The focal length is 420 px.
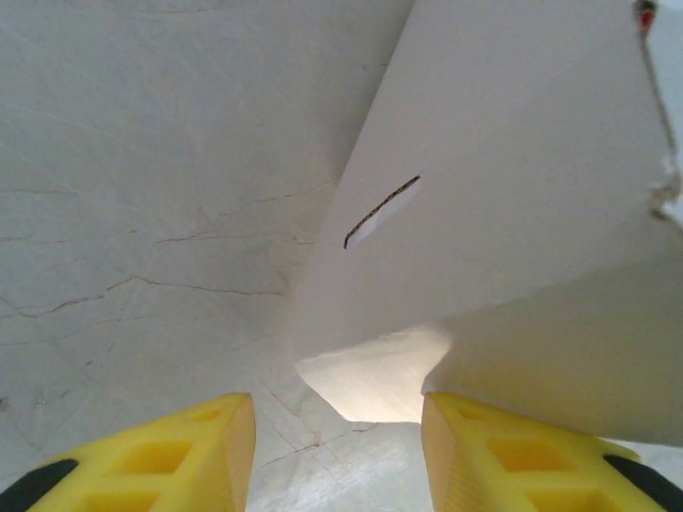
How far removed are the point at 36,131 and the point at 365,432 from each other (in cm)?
18.0

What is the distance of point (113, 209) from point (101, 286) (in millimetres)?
29

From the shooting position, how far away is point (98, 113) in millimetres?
159

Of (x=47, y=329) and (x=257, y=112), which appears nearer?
(x=47, y=329)

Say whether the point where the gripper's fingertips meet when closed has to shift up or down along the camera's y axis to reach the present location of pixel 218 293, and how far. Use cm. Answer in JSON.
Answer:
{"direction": "up", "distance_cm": 2.0}

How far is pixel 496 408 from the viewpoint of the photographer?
0.080 metres

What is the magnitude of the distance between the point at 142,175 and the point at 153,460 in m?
0.122

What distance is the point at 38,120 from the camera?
149 mm

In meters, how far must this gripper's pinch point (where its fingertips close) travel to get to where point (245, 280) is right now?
0.096

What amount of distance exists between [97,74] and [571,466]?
0.627 feet

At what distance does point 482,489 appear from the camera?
0.058m

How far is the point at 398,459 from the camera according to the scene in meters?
0.199

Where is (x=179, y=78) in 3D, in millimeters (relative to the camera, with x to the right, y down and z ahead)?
(-66, -76, 176)

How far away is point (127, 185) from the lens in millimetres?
160

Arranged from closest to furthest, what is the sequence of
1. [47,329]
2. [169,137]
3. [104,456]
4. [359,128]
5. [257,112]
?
[104,456], [47,329], [169,137], [257,112], [359,128]

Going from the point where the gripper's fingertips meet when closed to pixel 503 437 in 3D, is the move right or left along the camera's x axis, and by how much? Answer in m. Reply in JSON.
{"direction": "right", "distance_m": 0.027}

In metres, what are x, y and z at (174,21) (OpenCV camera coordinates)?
(-0.069, -0.101, 0.179)

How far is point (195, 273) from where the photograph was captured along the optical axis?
0.168 metres

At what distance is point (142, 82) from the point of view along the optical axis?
0.168 meters

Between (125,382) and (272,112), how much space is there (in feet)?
0.425

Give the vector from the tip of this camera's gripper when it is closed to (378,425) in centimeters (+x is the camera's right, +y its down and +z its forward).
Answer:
(1.9, 4.4, 10.4)

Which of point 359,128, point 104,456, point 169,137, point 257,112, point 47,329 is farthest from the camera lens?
point 359,128

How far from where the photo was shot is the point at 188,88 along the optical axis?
0.177 m

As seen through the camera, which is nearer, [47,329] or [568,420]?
[568,420]

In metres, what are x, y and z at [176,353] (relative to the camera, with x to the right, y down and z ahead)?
(-0.061, 0.037, 0.160)
